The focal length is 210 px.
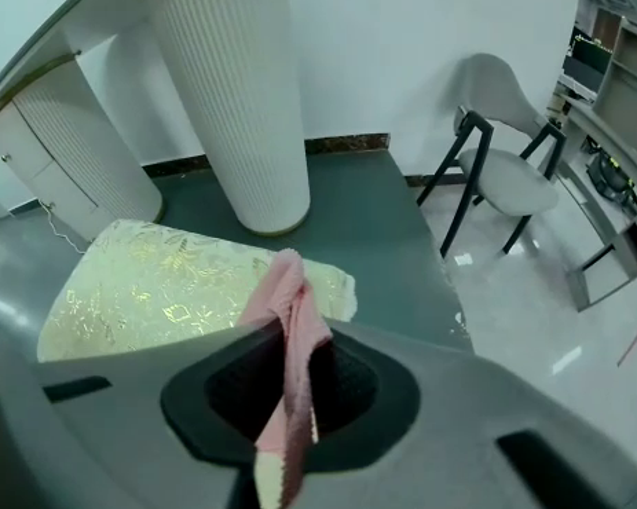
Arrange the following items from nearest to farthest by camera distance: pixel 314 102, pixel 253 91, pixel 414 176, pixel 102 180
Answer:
pixel 253 91, pixel 102 180, pixel 314 102, pixel 414 176

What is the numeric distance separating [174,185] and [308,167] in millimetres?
719

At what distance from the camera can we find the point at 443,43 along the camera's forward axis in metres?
0.50

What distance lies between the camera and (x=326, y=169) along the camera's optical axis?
0.87 meters

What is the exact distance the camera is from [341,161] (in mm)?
898

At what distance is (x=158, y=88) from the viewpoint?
52.6 cm

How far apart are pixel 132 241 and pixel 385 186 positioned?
2.774 feet

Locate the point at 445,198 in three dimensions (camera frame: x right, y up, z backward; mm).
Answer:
(801, 319, -1180)

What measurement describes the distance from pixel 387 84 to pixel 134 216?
3.856ft

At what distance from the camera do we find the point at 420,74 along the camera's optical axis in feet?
2.03

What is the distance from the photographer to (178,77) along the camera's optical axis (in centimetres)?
25.6

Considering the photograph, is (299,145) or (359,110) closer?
(299,145)

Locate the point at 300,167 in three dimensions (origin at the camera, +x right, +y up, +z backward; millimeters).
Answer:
(-48, 247, -549)

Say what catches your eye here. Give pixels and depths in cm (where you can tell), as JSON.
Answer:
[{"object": "ribbed white table leg", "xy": [238, 74], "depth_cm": 26.5}, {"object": "grey chair", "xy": [513, 165]}, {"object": "pink cloth", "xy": [286, 310]}]

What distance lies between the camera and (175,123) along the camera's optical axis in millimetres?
679

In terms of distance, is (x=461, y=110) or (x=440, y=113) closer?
(x=461, y=110)

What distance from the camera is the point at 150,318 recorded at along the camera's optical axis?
0.495 feet

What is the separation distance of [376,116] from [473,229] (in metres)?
0.85
